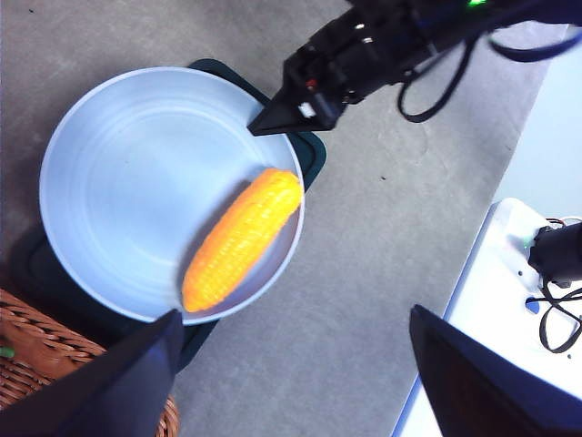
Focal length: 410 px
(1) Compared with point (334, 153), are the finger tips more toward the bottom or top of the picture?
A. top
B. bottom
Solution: B. bottom
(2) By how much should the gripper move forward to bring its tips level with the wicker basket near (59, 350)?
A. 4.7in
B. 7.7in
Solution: A. 4.7in
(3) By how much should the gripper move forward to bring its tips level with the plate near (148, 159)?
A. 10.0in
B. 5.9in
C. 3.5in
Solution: A. 10.0in
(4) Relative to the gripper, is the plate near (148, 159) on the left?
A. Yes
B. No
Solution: A. Yes
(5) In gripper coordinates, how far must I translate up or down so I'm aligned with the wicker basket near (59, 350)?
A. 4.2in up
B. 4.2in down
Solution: B. 4.2in down
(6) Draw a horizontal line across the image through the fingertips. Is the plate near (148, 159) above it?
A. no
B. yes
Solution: B. yes
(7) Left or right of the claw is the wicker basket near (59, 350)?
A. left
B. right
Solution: A. left
